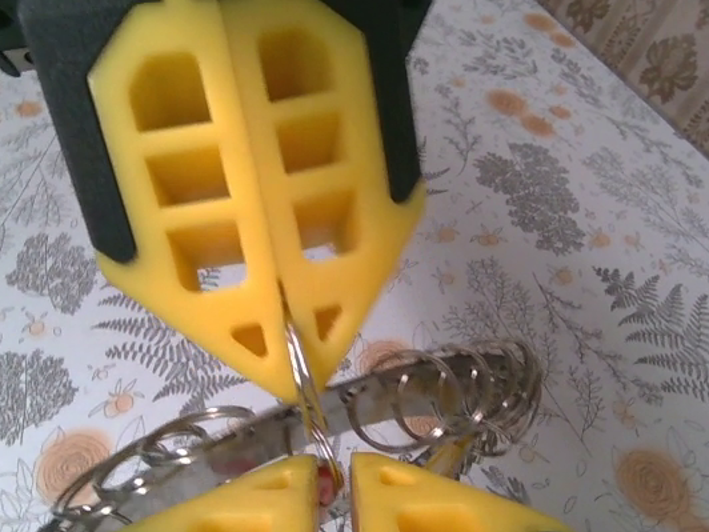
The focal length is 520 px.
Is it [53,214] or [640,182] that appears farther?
[640,182]

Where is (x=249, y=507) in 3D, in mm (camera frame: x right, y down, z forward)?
(-14, 33, 69)

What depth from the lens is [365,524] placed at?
0.216 ft

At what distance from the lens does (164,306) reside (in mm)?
76

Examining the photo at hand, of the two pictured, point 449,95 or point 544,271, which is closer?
point 544,271

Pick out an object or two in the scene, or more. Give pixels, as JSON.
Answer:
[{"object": "red tag", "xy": [325, 484]}, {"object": "flat metal strip", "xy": [233, 442]}]

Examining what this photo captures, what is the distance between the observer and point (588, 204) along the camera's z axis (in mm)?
461

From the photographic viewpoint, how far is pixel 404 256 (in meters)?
0.398

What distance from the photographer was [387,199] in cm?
8.1

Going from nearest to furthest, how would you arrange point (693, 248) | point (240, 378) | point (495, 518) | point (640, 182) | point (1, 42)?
point (495, 518)
point (1, 42)
point (240, 378)
point (693, 248)
point (640, 182)

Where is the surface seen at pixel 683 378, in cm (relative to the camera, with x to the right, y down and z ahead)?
(22.9, 7.8, 36.9)

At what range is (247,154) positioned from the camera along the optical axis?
0.075m

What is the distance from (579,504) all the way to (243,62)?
32.3 centimetres

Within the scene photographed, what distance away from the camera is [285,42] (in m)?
0.076

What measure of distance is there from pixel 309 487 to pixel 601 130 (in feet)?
1.784

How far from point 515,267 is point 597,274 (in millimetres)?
67

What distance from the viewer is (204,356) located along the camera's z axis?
327 millimetres

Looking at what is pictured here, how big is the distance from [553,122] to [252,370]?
0.518m
